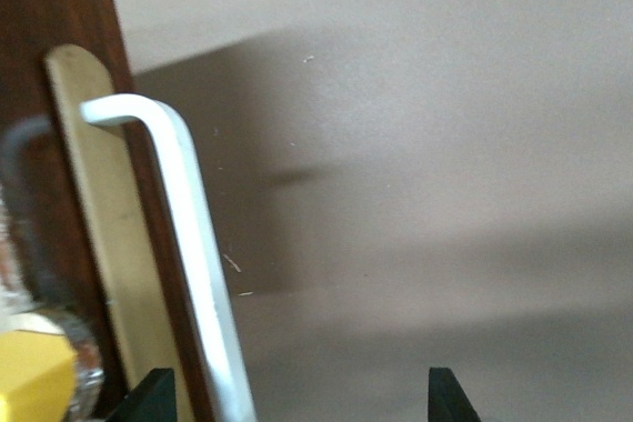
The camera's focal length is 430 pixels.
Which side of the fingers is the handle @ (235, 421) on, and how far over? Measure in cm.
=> left 2.3
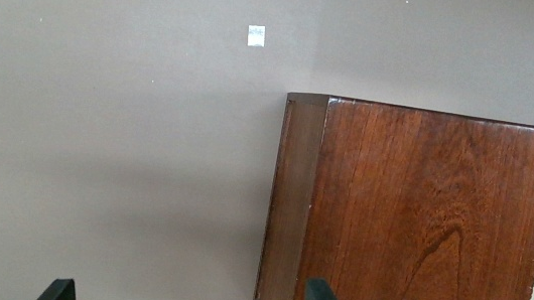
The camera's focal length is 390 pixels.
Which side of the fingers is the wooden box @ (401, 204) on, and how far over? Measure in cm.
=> right 19.9
